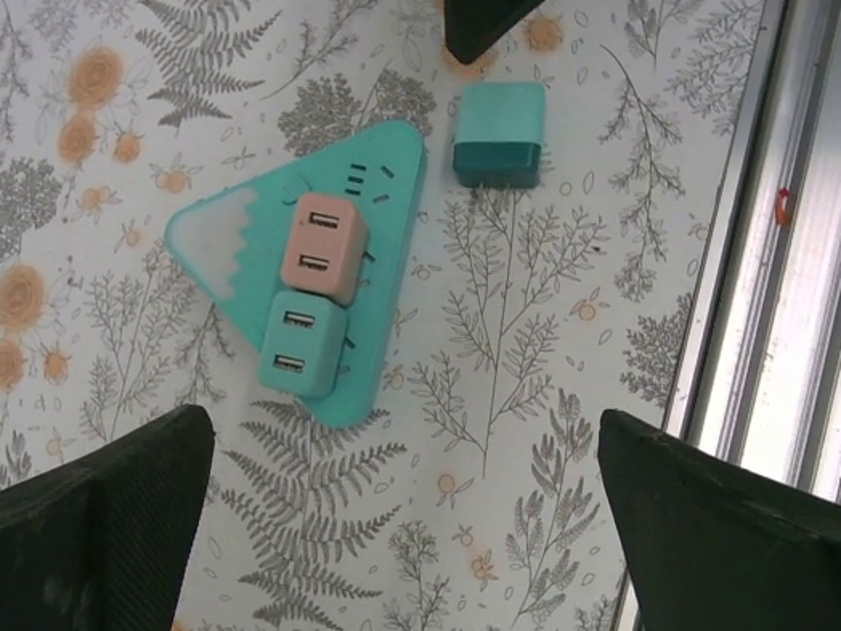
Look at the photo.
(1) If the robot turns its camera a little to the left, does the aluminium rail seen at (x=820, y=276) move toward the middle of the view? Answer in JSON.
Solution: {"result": "no"}
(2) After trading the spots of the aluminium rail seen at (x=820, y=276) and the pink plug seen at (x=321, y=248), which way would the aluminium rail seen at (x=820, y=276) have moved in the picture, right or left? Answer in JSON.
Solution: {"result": "left"}
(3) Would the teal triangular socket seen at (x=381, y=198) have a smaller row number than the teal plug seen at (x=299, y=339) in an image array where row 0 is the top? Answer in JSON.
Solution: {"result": "yes"}
